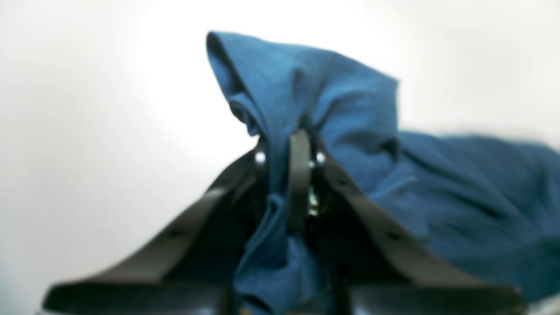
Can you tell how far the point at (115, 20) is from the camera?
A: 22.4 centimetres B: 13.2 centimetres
A

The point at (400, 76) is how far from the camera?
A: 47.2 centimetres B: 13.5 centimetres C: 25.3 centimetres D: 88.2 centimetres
C

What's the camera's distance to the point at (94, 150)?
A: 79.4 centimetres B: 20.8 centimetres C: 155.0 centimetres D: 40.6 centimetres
B

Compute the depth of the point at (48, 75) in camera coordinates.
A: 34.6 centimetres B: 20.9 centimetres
B

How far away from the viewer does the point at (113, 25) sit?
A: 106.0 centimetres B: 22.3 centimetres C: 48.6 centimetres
B

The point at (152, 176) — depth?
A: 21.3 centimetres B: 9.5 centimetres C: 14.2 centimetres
A

